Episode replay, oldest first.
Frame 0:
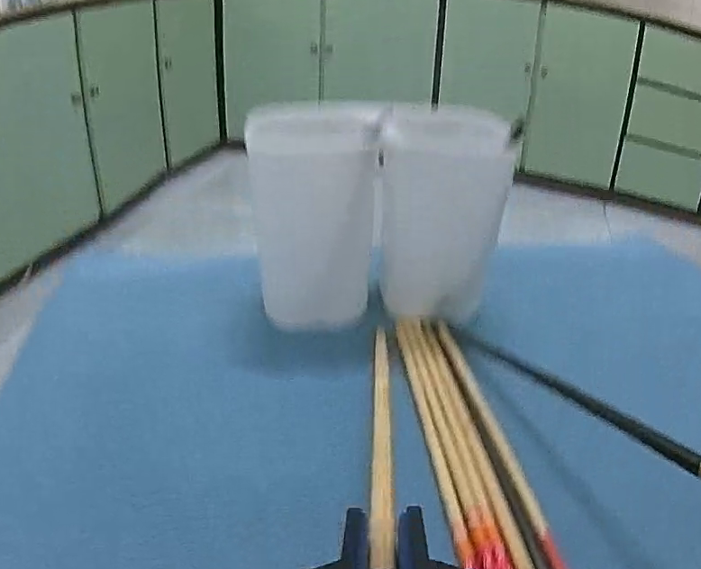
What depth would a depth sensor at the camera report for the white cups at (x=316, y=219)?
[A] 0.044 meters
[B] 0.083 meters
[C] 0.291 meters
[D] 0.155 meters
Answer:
C
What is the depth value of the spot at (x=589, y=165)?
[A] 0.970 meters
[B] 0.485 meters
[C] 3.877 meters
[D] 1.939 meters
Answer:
D
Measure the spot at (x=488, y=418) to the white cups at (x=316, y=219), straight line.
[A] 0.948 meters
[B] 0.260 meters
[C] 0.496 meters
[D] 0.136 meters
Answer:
D
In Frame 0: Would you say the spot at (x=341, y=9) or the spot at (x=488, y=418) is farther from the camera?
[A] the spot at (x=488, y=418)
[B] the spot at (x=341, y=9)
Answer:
B
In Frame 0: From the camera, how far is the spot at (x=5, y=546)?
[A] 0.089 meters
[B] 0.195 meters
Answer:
B
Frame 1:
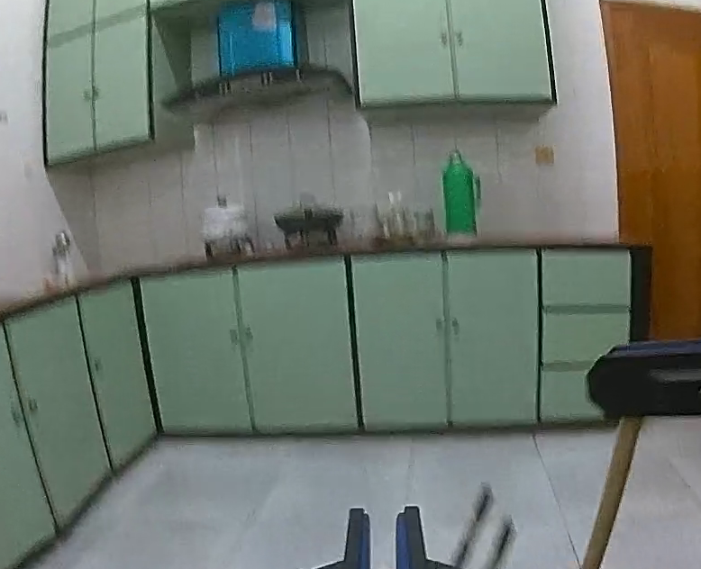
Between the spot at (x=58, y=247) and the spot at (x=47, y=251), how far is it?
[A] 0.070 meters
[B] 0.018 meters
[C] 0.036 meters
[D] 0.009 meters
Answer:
A
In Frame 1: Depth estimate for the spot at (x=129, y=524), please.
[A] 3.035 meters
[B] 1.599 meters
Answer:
B
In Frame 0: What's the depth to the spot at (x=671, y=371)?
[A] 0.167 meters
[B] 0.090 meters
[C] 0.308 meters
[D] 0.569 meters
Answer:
C
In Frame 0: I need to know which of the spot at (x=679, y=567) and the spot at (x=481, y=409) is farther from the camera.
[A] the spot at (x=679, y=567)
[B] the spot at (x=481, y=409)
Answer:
B
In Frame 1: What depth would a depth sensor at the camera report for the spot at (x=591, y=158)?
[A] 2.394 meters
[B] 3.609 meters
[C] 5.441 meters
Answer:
A
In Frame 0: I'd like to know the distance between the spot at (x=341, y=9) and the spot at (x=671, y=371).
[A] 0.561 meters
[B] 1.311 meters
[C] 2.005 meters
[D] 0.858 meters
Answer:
C
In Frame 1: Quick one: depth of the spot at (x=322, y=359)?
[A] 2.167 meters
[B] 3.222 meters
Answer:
A
